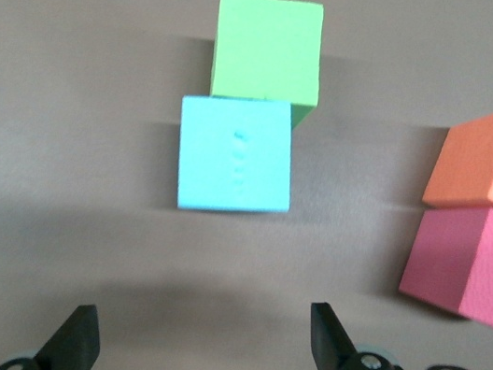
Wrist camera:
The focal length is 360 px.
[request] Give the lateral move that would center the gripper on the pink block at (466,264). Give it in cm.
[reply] From here, 14.5 centimetres right.
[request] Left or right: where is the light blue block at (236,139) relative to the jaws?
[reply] From what I can see, right.
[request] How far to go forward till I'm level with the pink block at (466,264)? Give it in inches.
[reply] 1.5 inches forward.
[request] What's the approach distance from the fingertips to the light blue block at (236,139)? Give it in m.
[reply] About 0.037 metres along the axis.
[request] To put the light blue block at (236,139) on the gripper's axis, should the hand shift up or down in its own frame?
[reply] You'd move up.
